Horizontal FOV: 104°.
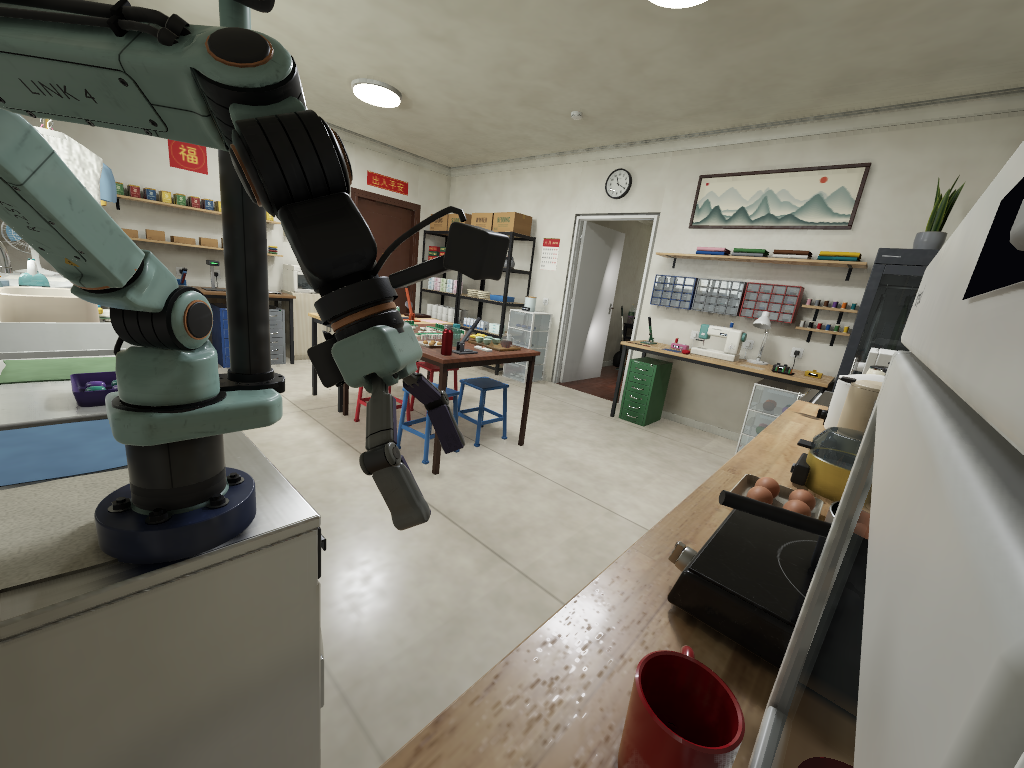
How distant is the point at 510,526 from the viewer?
209.1 centimetres

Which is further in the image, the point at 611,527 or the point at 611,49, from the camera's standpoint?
the point at 611,49

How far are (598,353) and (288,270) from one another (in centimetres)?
408.7

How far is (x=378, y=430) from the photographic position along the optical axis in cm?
20.3

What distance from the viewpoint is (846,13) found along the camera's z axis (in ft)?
6.765

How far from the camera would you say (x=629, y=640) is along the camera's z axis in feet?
1.478

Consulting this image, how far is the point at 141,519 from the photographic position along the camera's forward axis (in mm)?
495

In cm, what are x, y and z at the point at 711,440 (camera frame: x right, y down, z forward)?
(188.2, 53.3, 379.1)

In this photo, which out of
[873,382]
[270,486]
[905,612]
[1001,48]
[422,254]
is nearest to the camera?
[905,612]

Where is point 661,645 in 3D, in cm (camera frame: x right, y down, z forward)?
(16.7, 29.2, 44.9)

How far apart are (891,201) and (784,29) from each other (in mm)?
1616

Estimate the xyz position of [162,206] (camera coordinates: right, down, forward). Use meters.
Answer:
(-3.396, -1.725, 3.906)

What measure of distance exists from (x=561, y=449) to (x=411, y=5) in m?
3.053

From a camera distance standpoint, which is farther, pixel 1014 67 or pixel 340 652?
pixel 1014 67

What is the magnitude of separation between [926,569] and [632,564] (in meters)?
0.595

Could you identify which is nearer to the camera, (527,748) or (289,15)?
(527,748)

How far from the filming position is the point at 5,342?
1502mm

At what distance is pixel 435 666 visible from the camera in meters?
1.302

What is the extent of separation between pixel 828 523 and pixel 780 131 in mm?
4124

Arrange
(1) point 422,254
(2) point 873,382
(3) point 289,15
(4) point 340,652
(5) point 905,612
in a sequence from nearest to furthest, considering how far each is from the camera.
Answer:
(5) point 905,612, (2) point 873,382, (4) point 340,652, (3) point 289,15, (1) point 422,254

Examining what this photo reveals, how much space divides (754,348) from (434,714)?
372.8 cm

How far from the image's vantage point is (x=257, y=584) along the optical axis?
573 mm

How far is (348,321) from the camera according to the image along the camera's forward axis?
0.222 metres
